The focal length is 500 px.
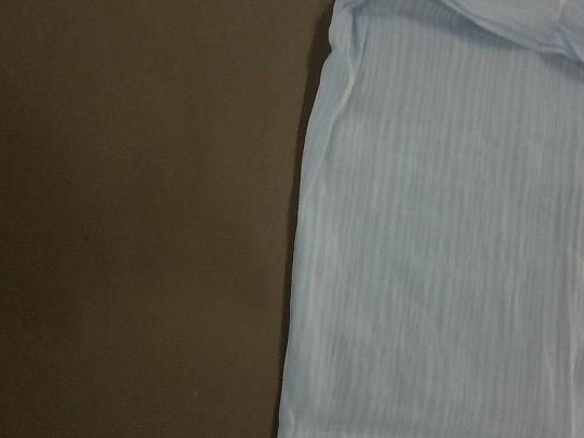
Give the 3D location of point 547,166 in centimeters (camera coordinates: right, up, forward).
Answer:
(13.8, 2.9, 27.1)

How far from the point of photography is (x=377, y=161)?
0.829 ft

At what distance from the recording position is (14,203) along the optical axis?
220mm

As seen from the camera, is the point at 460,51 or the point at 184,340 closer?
the point at 184,340

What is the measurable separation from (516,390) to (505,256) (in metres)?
0.068

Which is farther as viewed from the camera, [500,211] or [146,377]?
[500,211]

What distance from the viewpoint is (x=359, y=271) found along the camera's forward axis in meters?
0.248

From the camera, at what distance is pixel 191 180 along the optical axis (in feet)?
0.772

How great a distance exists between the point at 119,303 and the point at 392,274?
0.130 metres

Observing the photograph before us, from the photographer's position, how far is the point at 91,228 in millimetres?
226

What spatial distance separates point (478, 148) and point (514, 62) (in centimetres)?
5.4

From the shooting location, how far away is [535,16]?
0.873 ft

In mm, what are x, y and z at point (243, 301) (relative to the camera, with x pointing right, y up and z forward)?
(-23, -38, 237)

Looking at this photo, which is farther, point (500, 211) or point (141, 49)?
point (500, 211)

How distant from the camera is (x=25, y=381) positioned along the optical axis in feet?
0.712

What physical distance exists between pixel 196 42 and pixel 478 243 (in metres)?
0.174

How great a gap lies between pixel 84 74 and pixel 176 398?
0.154 m

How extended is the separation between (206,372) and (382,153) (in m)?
0.136

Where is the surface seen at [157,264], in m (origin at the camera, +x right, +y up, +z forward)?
(-0.061, -0.021, 0.230)

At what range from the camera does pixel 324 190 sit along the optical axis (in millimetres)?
246

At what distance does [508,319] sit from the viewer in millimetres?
261
